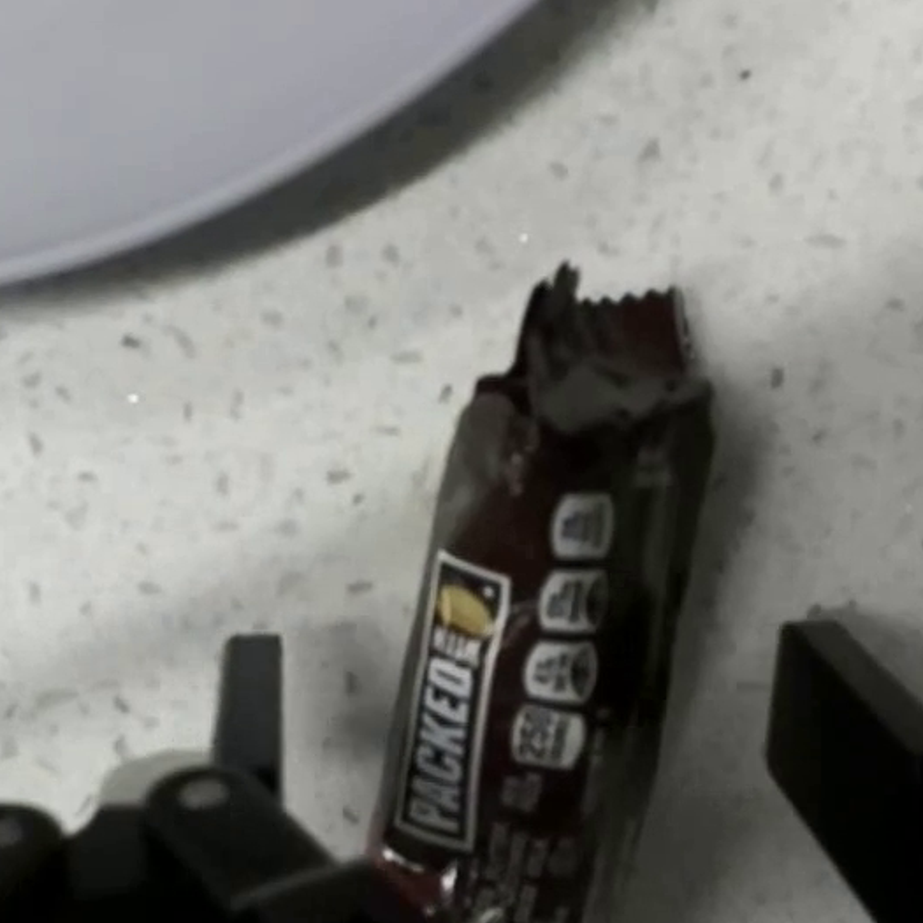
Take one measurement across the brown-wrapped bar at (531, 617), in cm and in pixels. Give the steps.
True span ~ 3.0 cm
Opposite edges: (421, 596), (673, 644)
Span in pixels = sqrt((673 - 421)**2 + (644 - 596)**2) = 257 px
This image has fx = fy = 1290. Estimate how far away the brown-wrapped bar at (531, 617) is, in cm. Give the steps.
Distance from the camera = focal length * true span / span in pixels = 1290 * 3.0 / 257 = 15.1 cm
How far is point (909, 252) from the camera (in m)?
0.16
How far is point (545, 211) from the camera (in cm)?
15.8
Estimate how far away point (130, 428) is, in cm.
17.0
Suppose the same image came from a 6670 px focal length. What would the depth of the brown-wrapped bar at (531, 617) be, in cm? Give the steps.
Distance from the camera = focal length * true span / span in pixels = 6670 * 3.0 / 257 = 77.9 cm
